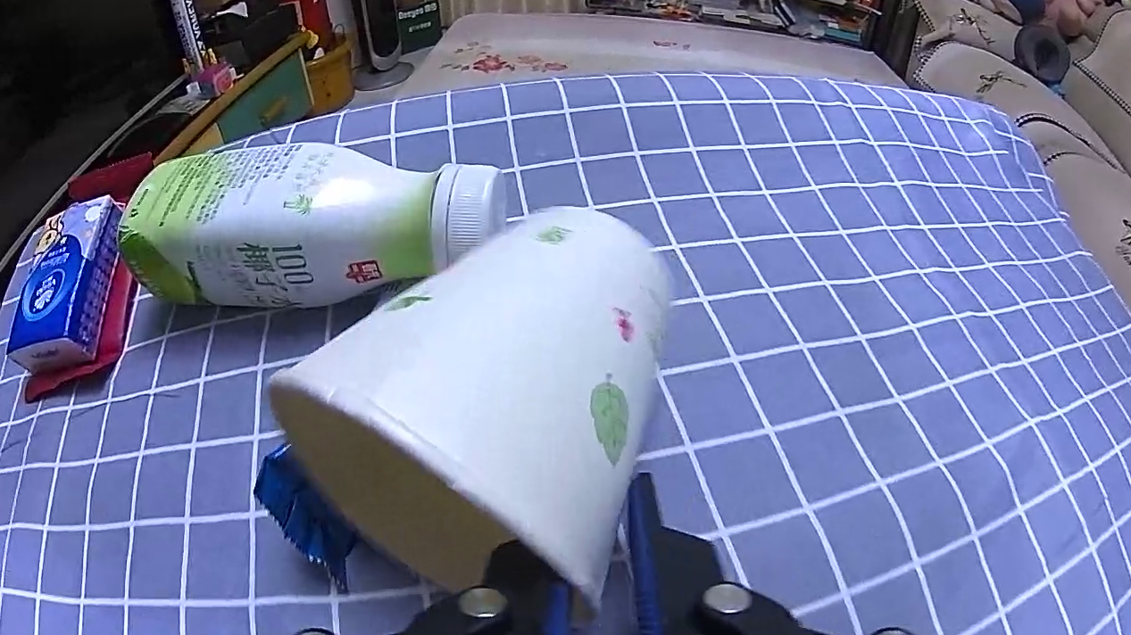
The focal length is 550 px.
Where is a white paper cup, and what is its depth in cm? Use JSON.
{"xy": [481, 413], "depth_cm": 8.7}
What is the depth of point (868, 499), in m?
0.142
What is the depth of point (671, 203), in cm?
21.6
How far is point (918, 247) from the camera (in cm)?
21.2
